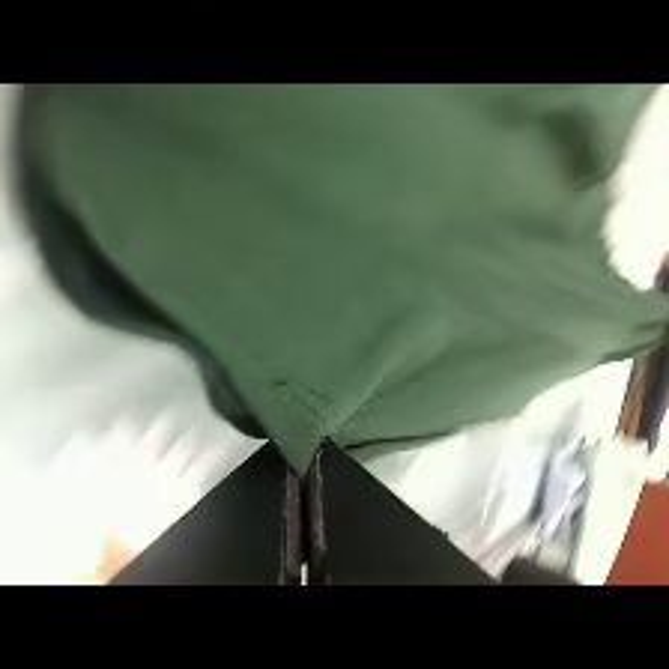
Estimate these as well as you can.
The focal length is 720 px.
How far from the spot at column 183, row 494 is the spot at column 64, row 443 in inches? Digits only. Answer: 2.9
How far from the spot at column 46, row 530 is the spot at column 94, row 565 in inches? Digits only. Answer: 1.3
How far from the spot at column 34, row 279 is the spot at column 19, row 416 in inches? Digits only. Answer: 1.8
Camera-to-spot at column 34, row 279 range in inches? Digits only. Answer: 9.2
